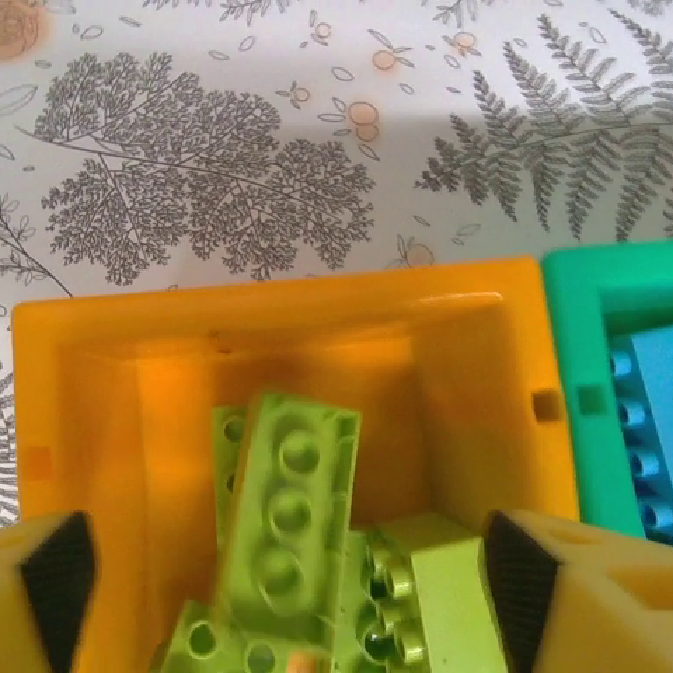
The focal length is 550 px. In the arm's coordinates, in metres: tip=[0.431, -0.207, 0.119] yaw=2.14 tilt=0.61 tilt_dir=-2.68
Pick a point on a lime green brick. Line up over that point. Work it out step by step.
Lime green brick: at (283, 553)
Where the gripper would land: (272, 494)
Error right in the picture ~ 0.002 m
Error up in the picture ~ -0.015 m
Picture right, in the arm's axes = (cos(yaw), sin(yaw)) = (cos(2.14), sin(2.14)) = (-0.539, 0.842)
Picture up, in the arm's axes = (-sin(yaw), cos(yaw)) = (-0.842, -0.539)
Move = error right * picture right + error up * picture up = 0.002 * (-0.539, 0.842) + (-0.015) * (-0.842, -0.539) = (0.012, 0.010) m
New position = tip + move = (0.431, -0.207) + (0.012, 0.010) = (0.443, -0.197) m
Length of the move = sqrt(0.012**2 + 0.010**2) = 0.016 m
Lined up already (within 0.02 m)? 0.016 < 0.02, so yes
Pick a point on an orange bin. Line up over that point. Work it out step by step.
Orange bin: at (439, 351)
Where the gripper would land: (272, 494)
Error right in the picture ~ 0.052 m
Error up in the picture ~ 0.040 m
Picture right, in the arm's axes = (cos(yaw), sin(yaw)) = (cos(2.14), sin(2.14)) = (-0.539, 0.842)
Picture up, in the arm's axes = (-sin(yaw), cos(yaw)) = (-0.842, -0.539)
Move = error right * picture right + error up * picture up = 0.052 * (-0.539, 0.842) + 0.040 * (-0.842, -0.539) = (-0.062, 0.022) m
New position = tip + move = (0.431, -0.207) + (-0.062, 0.022) = (0.369, -0.185) m
Length of the move = sqrt((-0.062)**2 + 0.022**2) = 0.066 m
Lined up already (within 0.02 m)? 0.066 >= 0.02, so no
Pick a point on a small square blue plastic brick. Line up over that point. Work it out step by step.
Small square blue plastic brick: at (670, 433)
Where the gripper would land: (272, 494)
Error right in the picture ~ 0.122 m
Error up in the picture ~ 0.015 m
Picture right, in the arm's axes = (cos(yaw), sin(yaw)) = (cos(2.14), sin(2.14)) = (-0.539, 0.842)
Picture up, in the arm's axes = (-sin(yaw), cos(yaw)) = (-0.842, -0.539)
Move = error right * picture right + error up * picture up = 0.122 * (-0.539, 0.842) + 0.015 * (-0.842, -0.539) = (-0.078, 0.095) m
New position = tip + move = (0.431, -0.207) + (-0.078, 0.095) = (0.353, -0.112) m
Length of the move = sqrt((-0.078)**2 + 0.095**2) = 0.123 m
Lined up already (within 0.02 m)? 0.123 >= 0.02, so no
